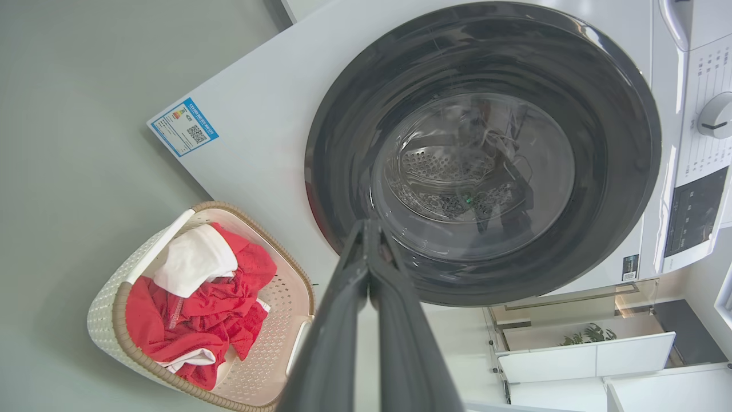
The spot at (359, 43) vs the spot at (550, 242), which is nearer the lens? Use a full sentence.
Answer: Between the spot at (359, 43) and the spot at (550, 242), the one more in the foreground is the spot at (359, 43).
The spot at (117, 189) is less than 30 inches from camera, true?
Answer: yep
Give the depth of the spot at (482, 276) relative to the camera. Answer in inches. Use a full sentence.
Answer: The photo places the spot at (482, 276) at a depth of 20.4 inches.
How long would a straight line from the spot at (416, 249) to the spot at (262, 265) be? Answer in inches. Use a full sentence.
Answer: distance from the spot at (416, 249) to the spot at (262, 265) is roughly 11.0 inches
need distance the spot at (482, 276) to the spot at (550, 242)
Answer in inches. Use a full sentence.
Answer: In the real scene, the spot at (482, 276) and the spot at (550, 242) are separated by 5.0 inches, point to point.
